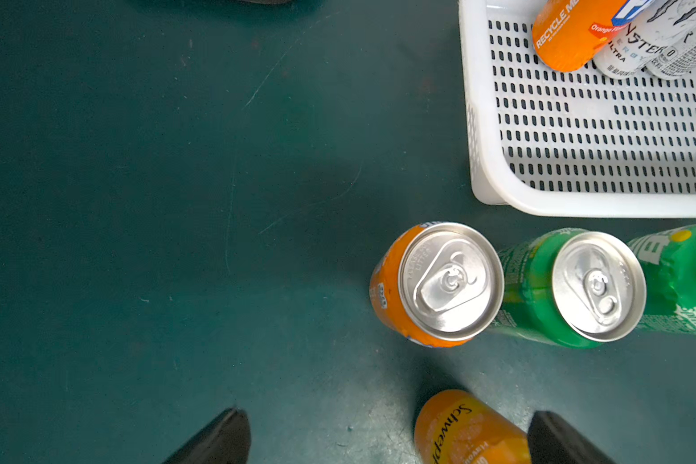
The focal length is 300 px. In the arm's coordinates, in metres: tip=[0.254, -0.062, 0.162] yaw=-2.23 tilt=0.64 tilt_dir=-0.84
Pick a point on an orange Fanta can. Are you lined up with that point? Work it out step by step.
Orange Fanta can: pixel (576, 26)
Going straight down, the gripper lands at: (365, 357)
Error right in the image ≈ 0.178 m
Error up in the image ≈ 0.259 m
Image right, in the arm's axes = (cos(yaw), sin(yaw)) = (cos(-2.23), sin(-2.23)) = (-0.612, -0.790)
Image up, in the arm's axes = (-sin(yaw), cos(yaw)) = (0.790, -0.612)
Move = error right × image right + error up × image up = 0.178 × (-0.612, -0.790) + 0.259 × (0.790, -0.612) = (0.096, -0.299) m
New position = tip + move = (0.254, -0.062) + (0.096, -0.299) = (0.350, -0.361) m
Length of the move = √(0.096² + (-0.299)²) = 0.314 m
Lined up (within 0.02 m)? 0.314 ≥ 0.02, so no
